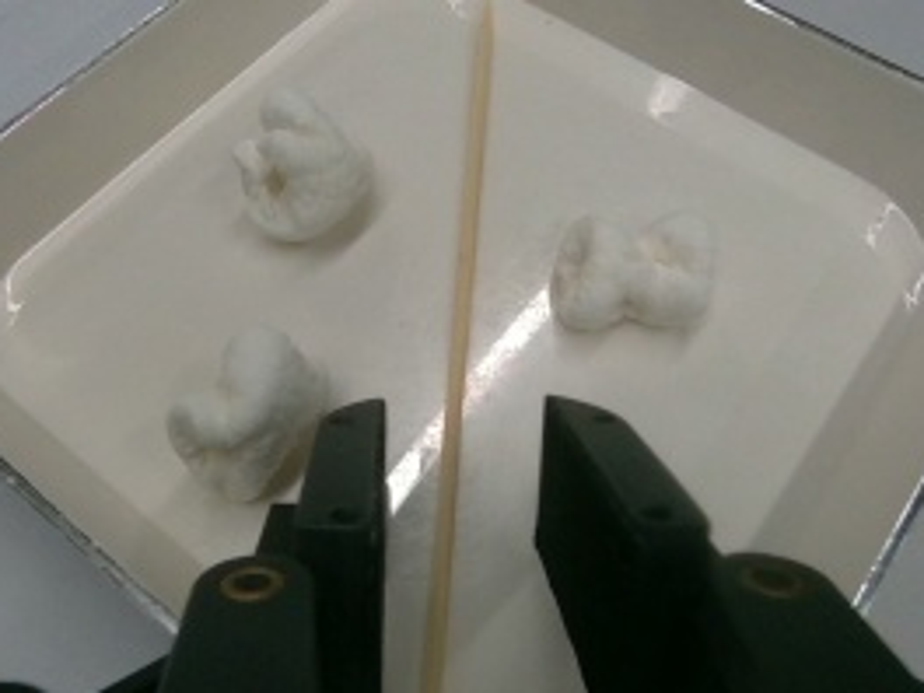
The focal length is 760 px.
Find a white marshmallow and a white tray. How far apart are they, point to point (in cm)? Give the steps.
White marshmallow: at (306, 166), depth ≈ 12.7 cm
White tray: at (82, 267), depth ≈ 13.9 cm
Gap in the image plane ≈ 4.5 cm
Depth gap = 13.9 - 12.7 = 1.2 cm
Total distance = sqrt(gap in the image plane^2 + depth gap^2) = sqrt(4.5^2 + 1.2^2) = 4.7 cm
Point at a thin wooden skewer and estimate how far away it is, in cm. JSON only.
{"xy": [442, 540], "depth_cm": 11.8}
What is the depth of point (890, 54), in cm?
16.4
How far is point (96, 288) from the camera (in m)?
0.137
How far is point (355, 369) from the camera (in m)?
0.130
